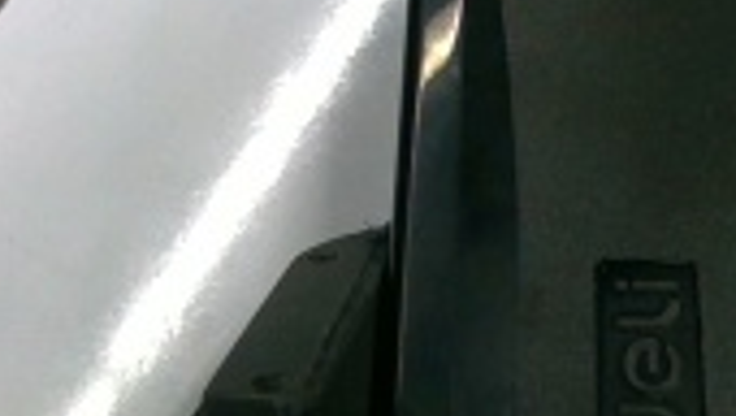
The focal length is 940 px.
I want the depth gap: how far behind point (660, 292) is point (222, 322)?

4.4 cm

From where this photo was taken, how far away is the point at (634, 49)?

8.4 cm

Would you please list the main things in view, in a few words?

Shiny pale surface, dark angular part, dark panel with raised lettering

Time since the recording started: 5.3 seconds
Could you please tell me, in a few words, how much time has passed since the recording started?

5.3 seconds

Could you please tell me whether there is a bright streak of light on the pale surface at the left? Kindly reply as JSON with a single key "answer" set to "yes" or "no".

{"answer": "yes"}

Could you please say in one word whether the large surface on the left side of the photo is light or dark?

Light

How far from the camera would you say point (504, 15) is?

8.8 cm

